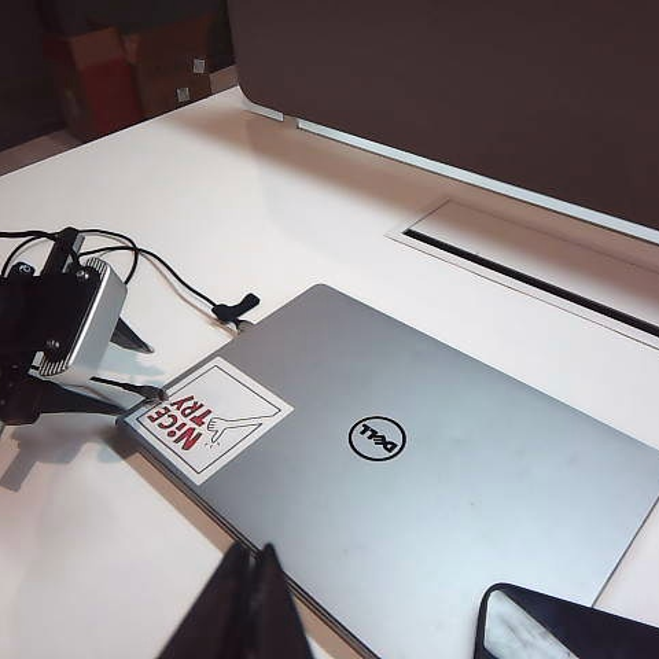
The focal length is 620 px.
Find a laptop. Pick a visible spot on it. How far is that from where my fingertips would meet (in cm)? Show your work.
Where the fingertips would meet: at (255, 570), depth ≈ 9.6 cm
Laptop: at (411, 479), depth ≈ 41.1 cm
Ahead = object depth - fingertip depth = 41.1 - 9.6 = 31.5 cm
Right of the fingertips ≈ 7.3 cm
Down from the fingertips ≈ 6.3 cm
Distance = √(ahead² + right² + down²) = √(31.5² + 7.3² + 6.3²) = 32.9 cm
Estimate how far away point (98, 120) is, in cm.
287.5
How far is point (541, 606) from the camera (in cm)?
33.0
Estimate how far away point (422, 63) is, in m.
0.697
